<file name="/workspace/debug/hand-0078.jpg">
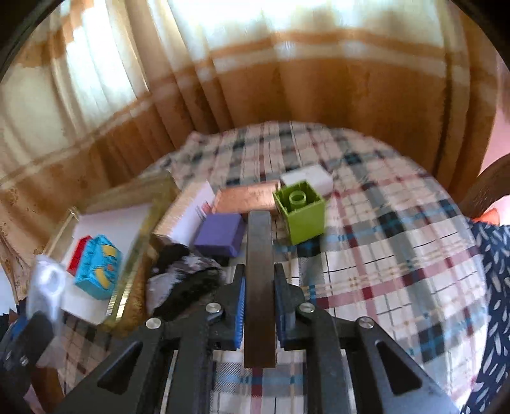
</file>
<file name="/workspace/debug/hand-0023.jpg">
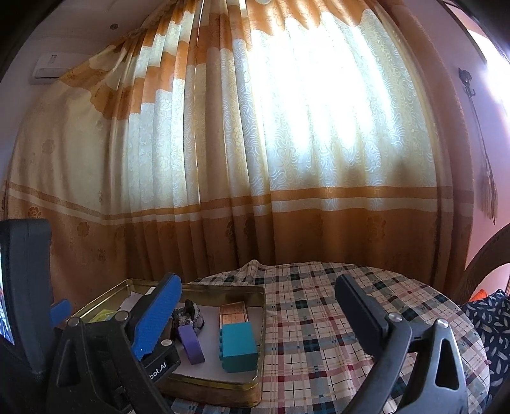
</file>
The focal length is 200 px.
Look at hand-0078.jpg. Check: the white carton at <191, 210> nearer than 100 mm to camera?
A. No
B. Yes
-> A
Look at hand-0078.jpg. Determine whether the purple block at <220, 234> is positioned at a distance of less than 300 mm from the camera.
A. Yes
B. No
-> A
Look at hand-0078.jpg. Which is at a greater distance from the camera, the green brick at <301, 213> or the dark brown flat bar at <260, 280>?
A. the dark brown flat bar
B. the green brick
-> B
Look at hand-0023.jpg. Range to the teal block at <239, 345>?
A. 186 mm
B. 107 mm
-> A
